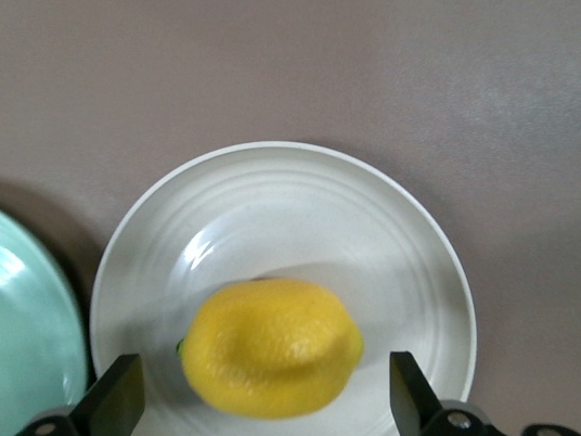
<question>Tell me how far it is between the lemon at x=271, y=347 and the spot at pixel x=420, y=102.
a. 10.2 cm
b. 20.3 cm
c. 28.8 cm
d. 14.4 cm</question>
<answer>d</answer>
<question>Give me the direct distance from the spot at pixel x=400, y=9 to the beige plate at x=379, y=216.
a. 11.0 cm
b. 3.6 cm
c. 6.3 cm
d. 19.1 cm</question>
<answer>a</answer>
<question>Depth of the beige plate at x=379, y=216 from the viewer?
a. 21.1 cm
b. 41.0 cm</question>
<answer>a</answer>
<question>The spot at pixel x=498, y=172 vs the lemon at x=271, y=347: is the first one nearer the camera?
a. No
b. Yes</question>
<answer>a</answer>
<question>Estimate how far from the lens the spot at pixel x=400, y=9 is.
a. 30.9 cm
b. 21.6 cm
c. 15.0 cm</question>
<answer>b</answer>
